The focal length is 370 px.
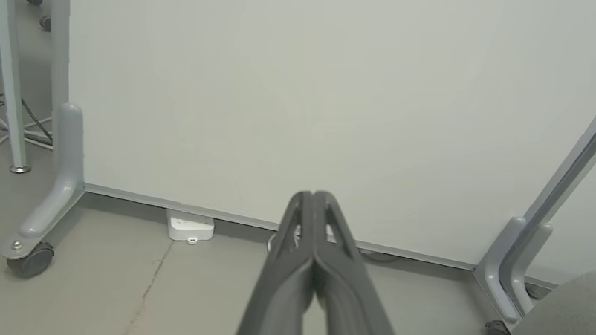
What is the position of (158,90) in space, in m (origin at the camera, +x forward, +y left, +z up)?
(0.669, 0.247, 0.138)

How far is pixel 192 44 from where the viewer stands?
630 mm

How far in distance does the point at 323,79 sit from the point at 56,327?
597 mm

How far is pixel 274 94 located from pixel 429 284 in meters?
0.613

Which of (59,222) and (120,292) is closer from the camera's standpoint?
(120,292)

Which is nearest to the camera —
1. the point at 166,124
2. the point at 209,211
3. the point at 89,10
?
the point at 89,10

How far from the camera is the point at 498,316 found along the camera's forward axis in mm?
859

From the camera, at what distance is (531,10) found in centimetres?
58.9

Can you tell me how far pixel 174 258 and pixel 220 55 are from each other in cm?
41.8

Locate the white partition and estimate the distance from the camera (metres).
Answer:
(368,68), 0.644 metres

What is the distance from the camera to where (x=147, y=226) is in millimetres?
818

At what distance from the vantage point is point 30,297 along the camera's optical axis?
24.04 inches

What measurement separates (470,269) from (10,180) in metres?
1.104

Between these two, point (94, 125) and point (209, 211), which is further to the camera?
point (209, 211)

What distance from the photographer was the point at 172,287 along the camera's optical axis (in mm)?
700

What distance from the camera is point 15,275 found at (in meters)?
0.636

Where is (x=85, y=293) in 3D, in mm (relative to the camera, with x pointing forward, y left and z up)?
(643, 369, -219)

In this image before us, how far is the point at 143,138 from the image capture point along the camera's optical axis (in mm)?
717
